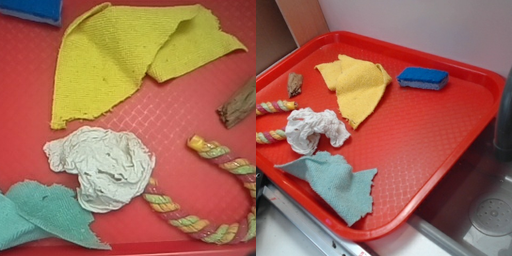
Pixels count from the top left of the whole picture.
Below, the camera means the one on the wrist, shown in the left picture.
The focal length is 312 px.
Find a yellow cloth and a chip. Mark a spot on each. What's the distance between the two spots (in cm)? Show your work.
Yellow cloth: pixel (120, 57), depth ≈ 29.0 cm
Chip: pixel (247, 101), depth ≈ 29.0 cm
Offset across the image ≈ 12.6 cm
Depth offset = 29.0 − 29.0 = 0.0 cm
Straight-line distance = √(offset across the image² + depth offset²) = √(12.6² + 0.0²) = 12.6 cm
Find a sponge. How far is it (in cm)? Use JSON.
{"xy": [27, 4], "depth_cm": 29.3}
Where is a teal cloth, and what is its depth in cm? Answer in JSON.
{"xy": [11, 216], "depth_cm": 26.0}
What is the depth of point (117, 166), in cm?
25.3
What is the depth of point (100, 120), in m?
0.29
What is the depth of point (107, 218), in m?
0.28
